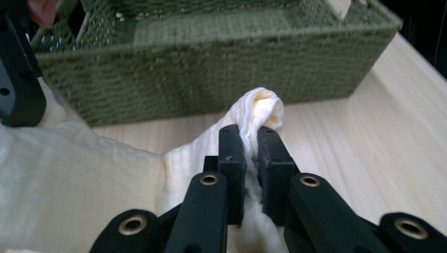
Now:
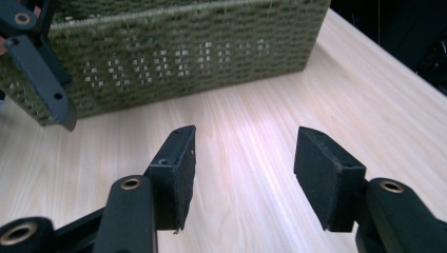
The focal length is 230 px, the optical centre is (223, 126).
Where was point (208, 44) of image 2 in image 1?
[255, 69]
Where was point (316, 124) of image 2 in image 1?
[356, 161]
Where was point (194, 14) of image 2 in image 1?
[246, 41]
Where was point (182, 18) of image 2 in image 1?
[234, 45]
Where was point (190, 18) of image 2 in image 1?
[241, 45]
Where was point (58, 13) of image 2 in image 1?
[111, 11]
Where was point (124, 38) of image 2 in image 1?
[175, 59]
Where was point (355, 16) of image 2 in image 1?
[414, 20]
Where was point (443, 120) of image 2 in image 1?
out of view
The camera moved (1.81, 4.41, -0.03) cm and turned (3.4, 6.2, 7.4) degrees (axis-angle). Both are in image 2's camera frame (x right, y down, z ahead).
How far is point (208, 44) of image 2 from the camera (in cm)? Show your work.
In image 1: (255, 69)
Lens distortion: small
Corrected for the turn = (255, 69) rotated by (-3.4, -6.2, -7.4) degrees = (223, 82)
Disparity in y = 82 - 44 = 38 px
Pixels from centre = 82 - 126 = -44 px
Depth = (focal length * move down - pixels from centre * move ahead) / disparity = (230 * 4.41 - (-44) * (-0.03)) / 38 = (1014.3 - 1.32) / 38 = 1012.98 / 38 = 26.7 cm
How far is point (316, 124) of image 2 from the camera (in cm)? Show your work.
In image 1: (356, 161)
Lens distortion: small
Corrected for the turn = (356, 161) rotated by (-3.4, -6.2, -7.4) degrees = (330, 158)
Disparity in y = 158 - 124 = 34 px
Pixels from centre = 158 - 126 = 32 px
Depth = (focal length * move down - pixels from centre * move ahead) / disparity = (230 * 4.41 - 32 * (-0.03)) / 34 = (1014.3 - (-0.96)) / 34 = 1015.26 / 34 = 29.9 cm
